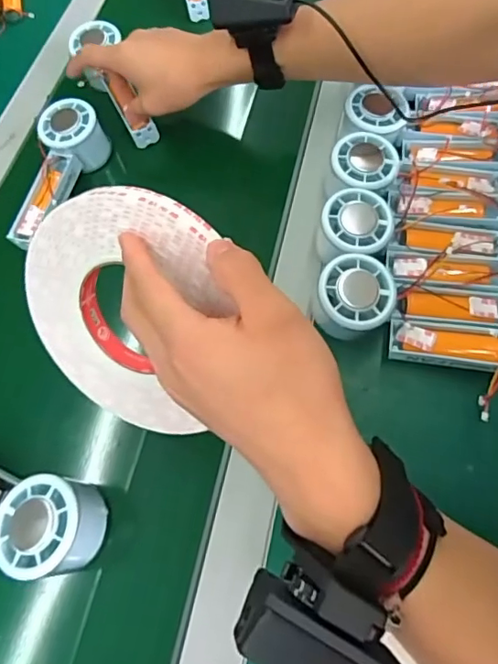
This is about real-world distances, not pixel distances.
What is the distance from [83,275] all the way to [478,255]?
305mm

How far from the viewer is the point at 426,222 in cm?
42.8

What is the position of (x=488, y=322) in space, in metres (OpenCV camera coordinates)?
(0.184, -0.014, 0.409)

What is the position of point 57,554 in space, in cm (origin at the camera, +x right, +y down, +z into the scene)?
(-12.0, 12.9, 37.3)

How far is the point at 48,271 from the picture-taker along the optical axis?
339 millimetres

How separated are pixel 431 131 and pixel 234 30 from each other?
20.4 cm

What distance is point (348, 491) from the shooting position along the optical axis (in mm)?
256

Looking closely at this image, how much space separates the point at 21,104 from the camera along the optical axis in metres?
0.538

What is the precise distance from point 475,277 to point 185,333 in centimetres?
26.5

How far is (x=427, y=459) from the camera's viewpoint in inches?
16.36

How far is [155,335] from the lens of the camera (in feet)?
0.869

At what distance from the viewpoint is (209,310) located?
30.7 cm

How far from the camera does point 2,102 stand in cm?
58.7

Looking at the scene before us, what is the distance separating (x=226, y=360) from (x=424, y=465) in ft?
0.758

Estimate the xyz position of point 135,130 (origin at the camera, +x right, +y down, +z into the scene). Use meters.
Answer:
(-0.119, -0.214, 0.510)

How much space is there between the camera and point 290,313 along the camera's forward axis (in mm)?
258

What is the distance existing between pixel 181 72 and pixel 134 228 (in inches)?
8.31
